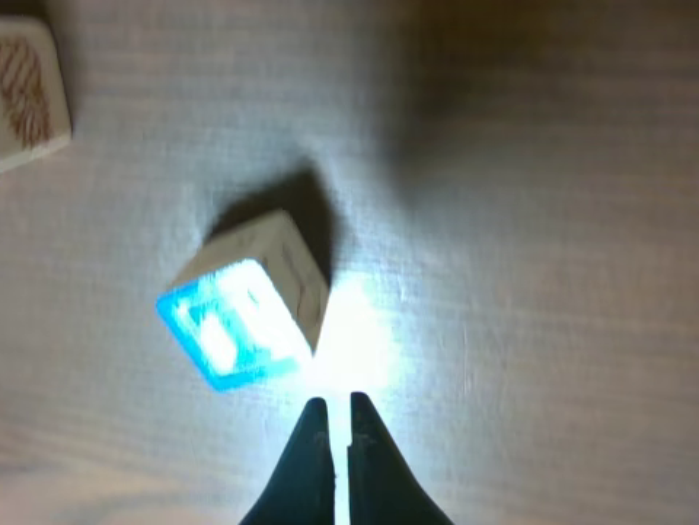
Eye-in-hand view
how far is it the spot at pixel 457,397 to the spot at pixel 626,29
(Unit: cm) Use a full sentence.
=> In the real scene, the spot at pixel 457,397 and the spot at pixel 626,29 are separated by 10.7 cm, point to point.
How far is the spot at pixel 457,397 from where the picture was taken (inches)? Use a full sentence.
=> From where the picture was taken, the spot at pixel 457,397 is about 6.0 in away.
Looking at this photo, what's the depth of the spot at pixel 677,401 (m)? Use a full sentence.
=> Relative to the camera, the spot at pixel 677,401 sits at a depth of 0.144 m.
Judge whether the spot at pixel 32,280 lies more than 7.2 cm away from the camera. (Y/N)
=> Y
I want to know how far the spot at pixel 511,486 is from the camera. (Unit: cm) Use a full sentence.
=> Seen from the camera, the spot at pixel 511,486 lies at a depth of 16.8 cm.
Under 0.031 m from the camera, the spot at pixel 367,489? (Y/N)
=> N
